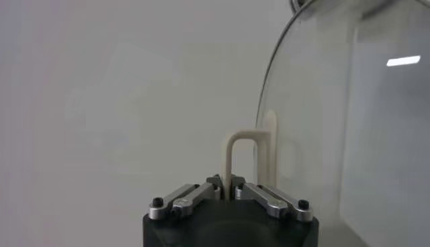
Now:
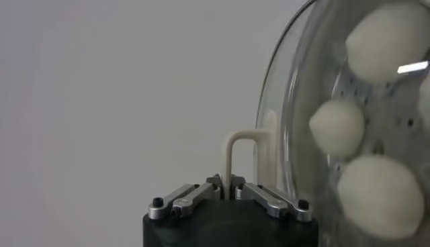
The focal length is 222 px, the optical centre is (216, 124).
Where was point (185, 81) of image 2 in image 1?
out of view
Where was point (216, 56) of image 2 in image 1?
out of view
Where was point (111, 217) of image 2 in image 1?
[145, 103]
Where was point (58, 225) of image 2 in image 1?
[102, 114]
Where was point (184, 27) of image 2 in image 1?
out of view
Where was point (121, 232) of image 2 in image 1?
[155, 116]
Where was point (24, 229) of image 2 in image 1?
[77, 118]
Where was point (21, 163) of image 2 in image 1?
[66, 63]
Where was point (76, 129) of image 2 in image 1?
[108, 29]
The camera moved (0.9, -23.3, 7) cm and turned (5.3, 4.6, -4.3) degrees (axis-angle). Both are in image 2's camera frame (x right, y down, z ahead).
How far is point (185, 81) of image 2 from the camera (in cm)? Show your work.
In image 1: out of view, so can't triangulate
Depth ≈ 51.7 cm
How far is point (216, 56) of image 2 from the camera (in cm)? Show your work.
In image 1: out of view, so can't triangulate
Depth ≈ 51.9 cm
